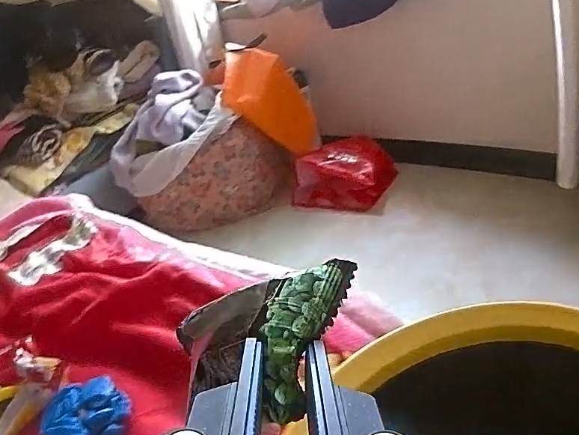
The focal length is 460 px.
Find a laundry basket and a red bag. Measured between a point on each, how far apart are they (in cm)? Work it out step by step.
Laundry basket: pixel (206, 177), depth ≈ 154.3 cm
Red bag: pixel (343, 173), depth ≈ 151.4 cm
Gap across the image ≈ 46.4 cm
Depth gap = 154.3 - 151.4 = 2.9 cm
Total distance = √(gap across the image² + depth gap²) = √(46.4² + 2.9²) = 46.5 cm
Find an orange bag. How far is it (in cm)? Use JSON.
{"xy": [270, 94], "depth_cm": 153.3}
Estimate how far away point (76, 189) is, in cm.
168.1
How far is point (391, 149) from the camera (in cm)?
168.3
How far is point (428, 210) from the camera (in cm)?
139.7
